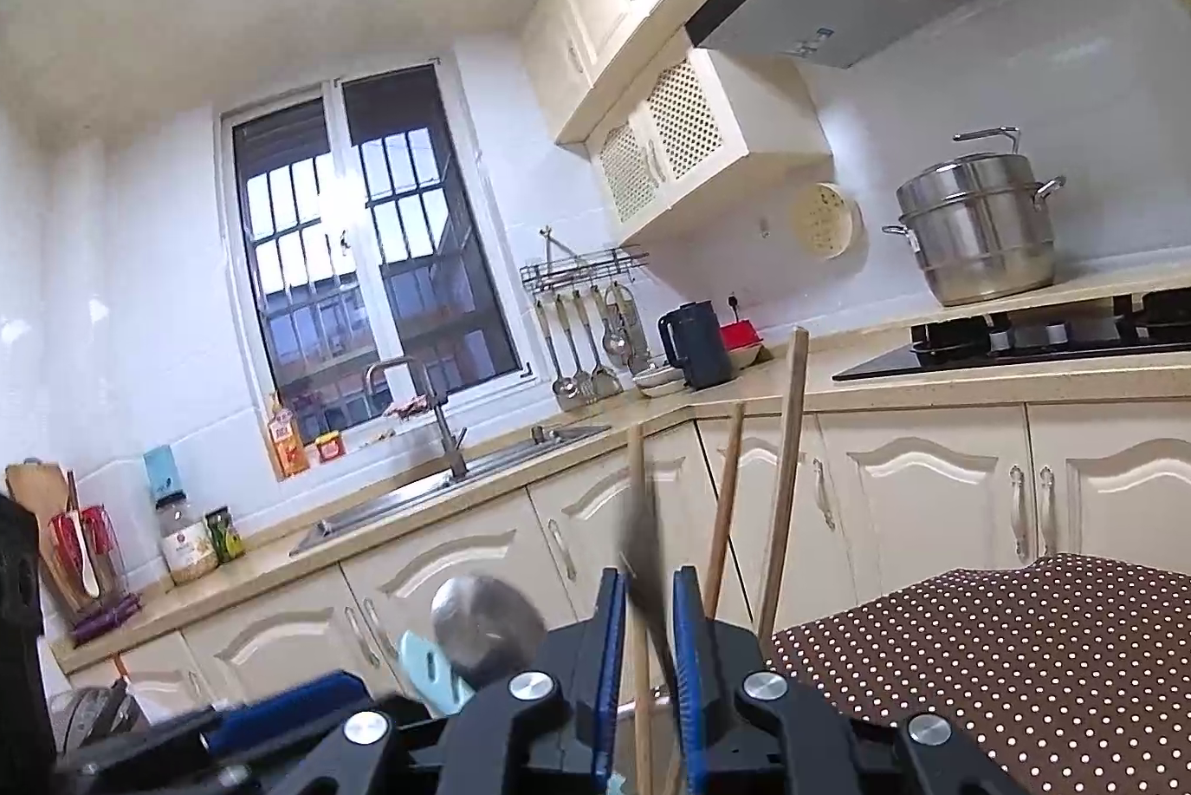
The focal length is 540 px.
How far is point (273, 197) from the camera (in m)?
1.339
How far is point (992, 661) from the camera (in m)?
0.265
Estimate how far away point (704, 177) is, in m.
1.288
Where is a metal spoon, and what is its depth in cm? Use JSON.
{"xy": [580, 376], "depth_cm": 171.7}
